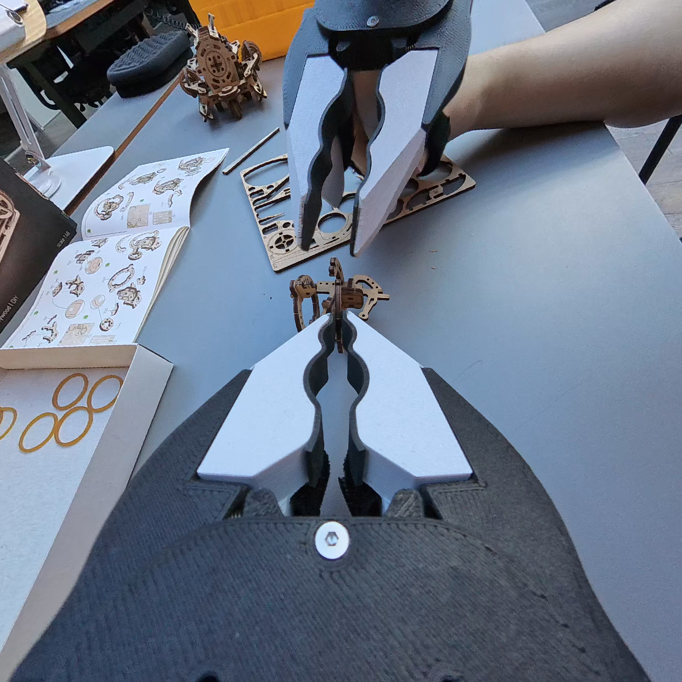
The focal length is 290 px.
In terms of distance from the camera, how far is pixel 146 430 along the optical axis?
0.606 ft

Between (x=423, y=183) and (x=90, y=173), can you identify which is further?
(x=90, y=173)

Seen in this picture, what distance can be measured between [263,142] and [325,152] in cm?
26.2

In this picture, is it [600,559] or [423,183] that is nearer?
[600,559]

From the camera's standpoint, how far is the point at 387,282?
0.207m

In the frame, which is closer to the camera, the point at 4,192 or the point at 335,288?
the point at 335,288

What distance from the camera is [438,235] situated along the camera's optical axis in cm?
21.9

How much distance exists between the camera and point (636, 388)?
0.142 metres

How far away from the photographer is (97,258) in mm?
282

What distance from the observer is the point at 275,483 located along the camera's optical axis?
0.067 metres

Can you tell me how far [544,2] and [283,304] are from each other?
11.390ft

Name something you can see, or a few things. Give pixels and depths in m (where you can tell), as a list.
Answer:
- grey desk [517, 332]: 0.168 m
- small wooden sub-assembly [337, 295]: 0.142 m
- white box tray [147, 399]: 0.186 m
- finished wooden model [221, 70]: 0.369 m
- open instruction booklet [122, 254]: 0.275 m
- laser-cut plywood sheet [344, 237]

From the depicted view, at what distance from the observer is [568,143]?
23.7 centimetres

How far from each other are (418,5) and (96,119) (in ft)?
2.282

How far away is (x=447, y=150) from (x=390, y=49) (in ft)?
0.461

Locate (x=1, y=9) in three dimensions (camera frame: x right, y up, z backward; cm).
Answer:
(-36.5, 35.7, -30.8)

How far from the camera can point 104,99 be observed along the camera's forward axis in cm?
216.5

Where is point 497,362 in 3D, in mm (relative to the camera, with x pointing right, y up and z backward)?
(89, -12, -162)
